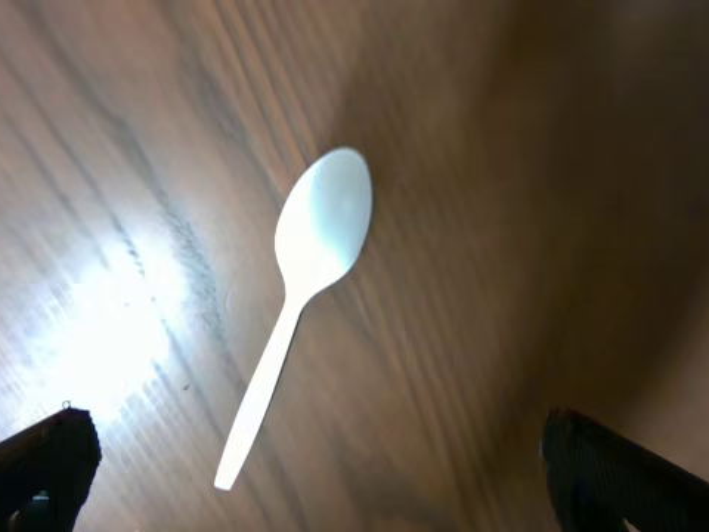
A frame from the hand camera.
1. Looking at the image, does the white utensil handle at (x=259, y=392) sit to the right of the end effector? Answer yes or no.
No
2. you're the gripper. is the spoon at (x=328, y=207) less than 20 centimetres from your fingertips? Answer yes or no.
Yes
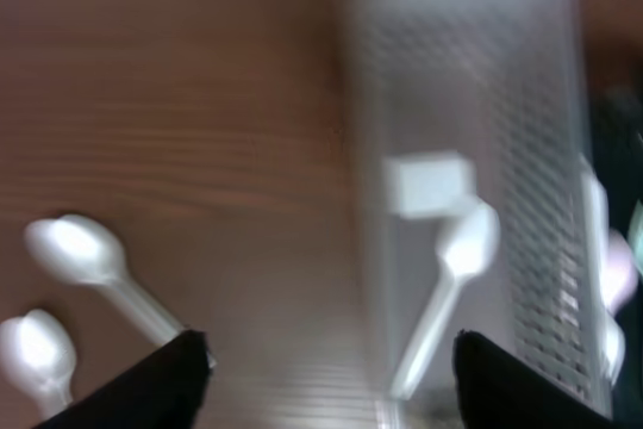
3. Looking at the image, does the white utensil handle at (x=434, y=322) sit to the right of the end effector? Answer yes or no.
Yes
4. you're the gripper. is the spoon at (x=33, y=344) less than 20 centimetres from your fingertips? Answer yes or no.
No
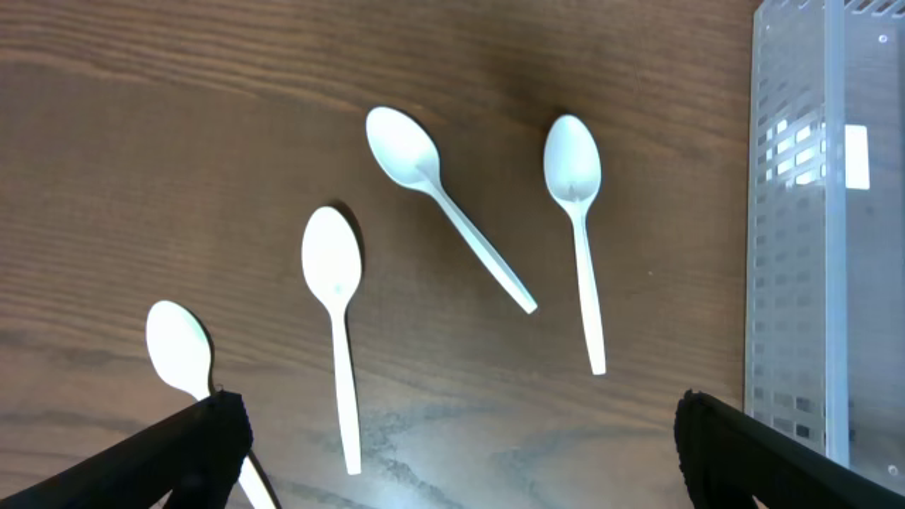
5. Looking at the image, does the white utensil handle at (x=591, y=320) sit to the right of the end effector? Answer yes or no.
Yes
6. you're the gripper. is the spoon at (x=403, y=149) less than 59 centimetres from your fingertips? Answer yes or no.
Yes
